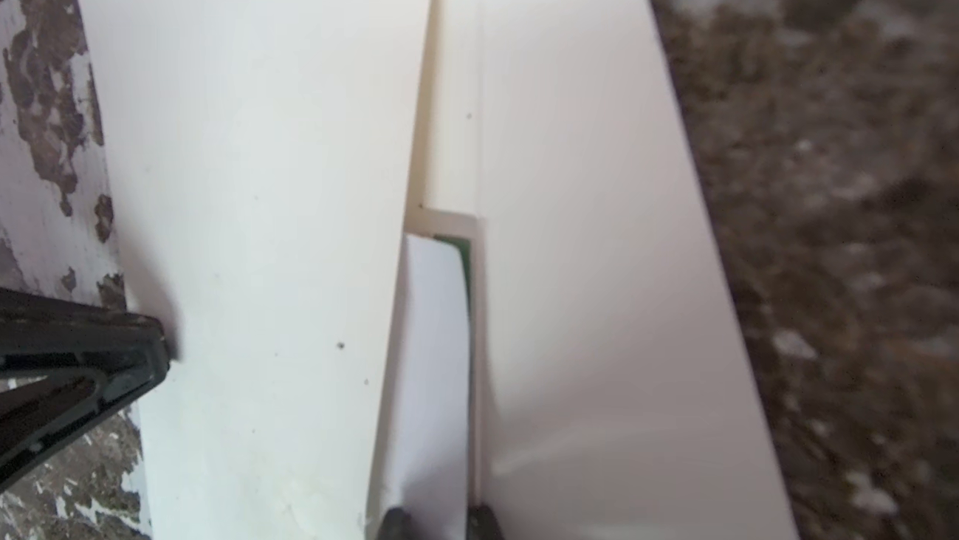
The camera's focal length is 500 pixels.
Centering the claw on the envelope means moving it 1cm left and 7cm up.
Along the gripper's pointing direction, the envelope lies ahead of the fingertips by 3cm.
